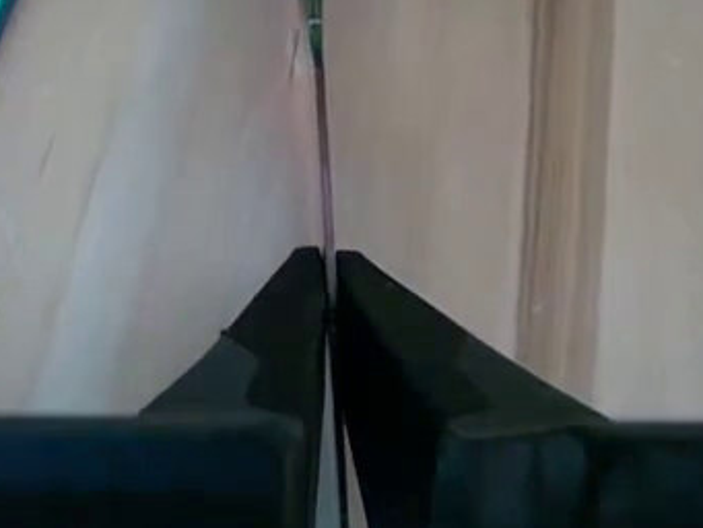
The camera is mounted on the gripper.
> Measured only along the gripper's pointing direction, how far away from the fingertips is the thin utensil at (x=314, y=31)?
About 3 centimeters
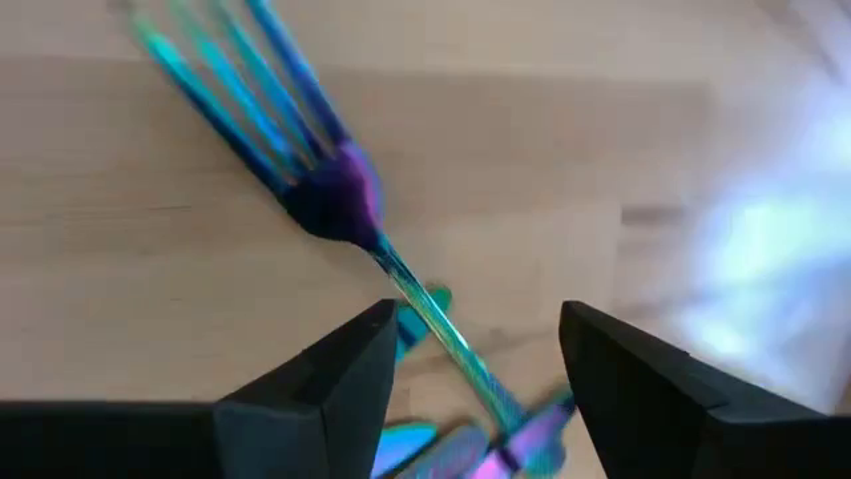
> Measured only along the gripper's pointing direction, how far away from the fingertips is the iridescent fork at (x=319, y=173)?
About 1 centimeter
